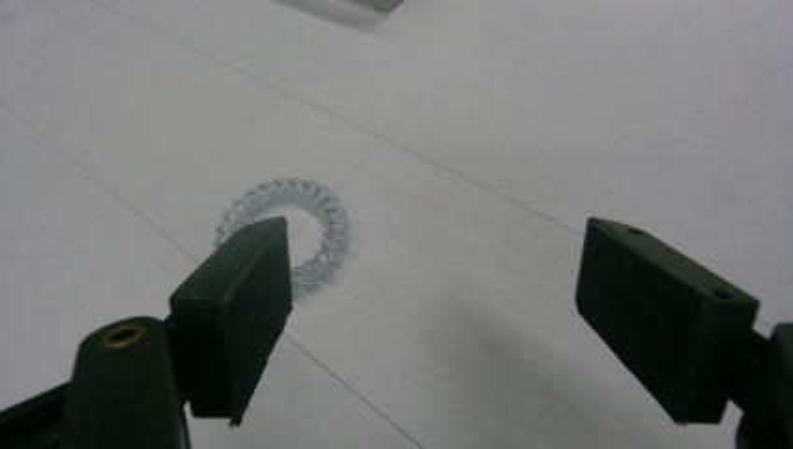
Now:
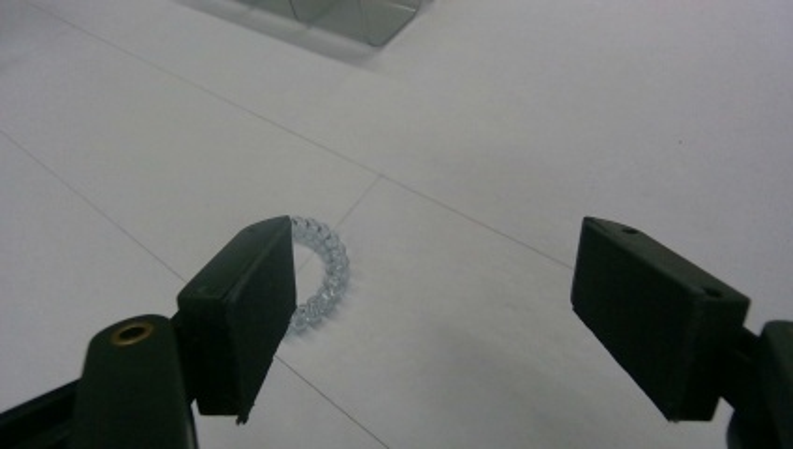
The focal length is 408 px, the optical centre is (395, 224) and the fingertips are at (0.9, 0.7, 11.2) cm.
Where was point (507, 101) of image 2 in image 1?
[518, 69]
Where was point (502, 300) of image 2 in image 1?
[511, 268]
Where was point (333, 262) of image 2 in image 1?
[332, 224]
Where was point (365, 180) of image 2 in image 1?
[369, 144]
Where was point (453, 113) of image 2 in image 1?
[462, 79]
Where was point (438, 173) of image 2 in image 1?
[445, 138]
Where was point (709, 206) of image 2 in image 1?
[733, 178]
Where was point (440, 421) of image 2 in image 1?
[443, 392]
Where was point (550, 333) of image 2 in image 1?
[563, 304]
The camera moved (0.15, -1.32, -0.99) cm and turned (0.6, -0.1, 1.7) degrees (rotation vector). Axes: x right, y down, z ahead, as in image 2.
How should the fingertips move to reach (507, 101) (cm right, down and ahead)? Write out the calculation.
Match in image 1: (518, 69)
Lens distortion: small
With the camera's turn undone = (518, 69) rotated by (-0.6, 0.1, -1.7) degrees = (514, 70)
Parallax in y = 70 - 101 = -31 px
Pixels from centre = 70 - 224 = -154 px
Depth = (focal length × move down - pixels from centre × move ahead) / parallax = (408 × (-1.32) - (-154) × (-0.99)) / (-31) = (-538.56 - 152.46) / (-31) = -691.02 / (-31) = 22.3 cm
Right of the camera = (x - centre x) × depth / focal length = (507 - 395) × 22.3 / 408 = 6.1 cm
Down from the camera = (y - centre y) × depth / focal length = (101 - 224) × 22.3 / 408 = -6.7 cm
From the fingertips = (right, down, depth) - fingertips = (6.1, -6.7, 22.3) - (0.9, 0.7, 11.2) = (5.2, -7.4, 11.1) cm
Between the fingers? no
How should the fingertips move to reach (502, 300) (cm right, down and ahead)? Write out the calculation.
Match in image 1: (511, 268)
Lens distortion: small
With the camera's turn undone = (511, 268) rotated by (-0.6, 0.1, -1.7) degrees = (513, 269)
Parallax in y = 269 - 300 = -31 px
Pixels from centre = 269 - 224 = 45 px
Depth = (focal length × move down - pixels from centre × move ahead) / parallax = (408 × (-1.32) - 45 × (-0.99)) / (-31) = (-538.56 - (-44.55)) / (-31) = -494.01 / (-31) = 15.9 cm
Right of the camera = (x - centre x) × depth / focal length = (502 - 395) × 15.9 / 408 = 4.2 cm
Down from the camera = (y - centre y) × depth / focal length = (300 - 224) × 15.9 / 408 = 3.0 cm
From the fingertips = (right, down, depth) - fingertips = (4.2, 3.0, 15.9) - (0.9, 0.7, 11.2) = (3.3, 2.3, 4.7) cm
Between the fingers? no
